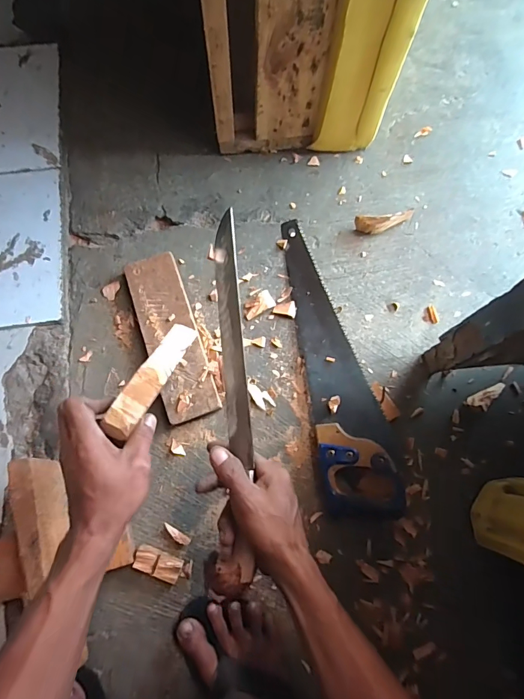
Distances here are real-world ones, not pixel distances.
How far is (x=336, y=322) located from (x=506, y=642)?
0.479 metres

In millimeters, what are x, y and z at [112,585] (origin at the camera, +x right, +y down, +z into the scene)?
(-206, 326, 560)

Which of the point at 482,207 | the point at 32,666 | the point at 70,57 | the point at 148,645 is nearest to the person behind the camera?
the point at 32,666

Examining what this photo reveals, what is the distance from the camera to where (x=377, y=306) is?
2.211ft

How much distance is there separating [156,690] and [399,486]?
41.6 centimetres

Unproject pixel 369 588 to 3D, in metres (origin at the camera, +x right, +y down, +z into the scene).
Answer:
(0.149, 0.330, 0.562)

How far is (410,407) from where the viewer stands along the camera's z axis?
0.629 metres

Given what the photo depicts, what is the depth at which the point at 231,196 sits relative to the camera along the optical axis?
0.723 meters

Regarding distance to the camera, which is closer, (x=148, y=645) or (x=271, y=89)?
(x=148, y=645)

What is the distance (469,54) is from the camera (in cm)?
80.6

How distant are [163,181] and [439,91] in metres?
0.558

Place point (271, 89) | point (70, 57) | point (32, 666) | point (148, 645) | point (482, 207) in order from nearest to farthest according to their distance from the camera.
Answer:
point (32, 666) < point (148, 645) < point (271, 89) < point (482, 207) < point (70, 57)

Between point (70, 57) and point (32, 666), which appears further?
point (70, 57)

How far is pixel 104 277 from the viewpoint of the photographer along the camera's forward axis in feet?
2.251

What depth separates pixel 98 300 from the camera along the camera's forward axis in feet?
2.221

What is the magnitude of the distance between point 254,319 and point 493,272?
41.9 centimetres

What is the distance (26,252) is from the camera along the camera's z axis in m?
0.683

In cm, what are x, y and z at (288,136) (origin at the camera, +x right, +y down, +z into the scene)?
(4.6, -37.7, 71.6)

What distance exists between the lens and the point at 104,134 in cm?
76.2

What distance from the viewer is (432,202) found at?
72.2 cm

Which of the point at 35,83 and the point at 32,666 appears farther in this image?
the point at 35,83

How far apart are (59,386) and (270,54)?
22.75 inches

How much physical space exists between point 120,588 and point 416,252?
0.691 metres
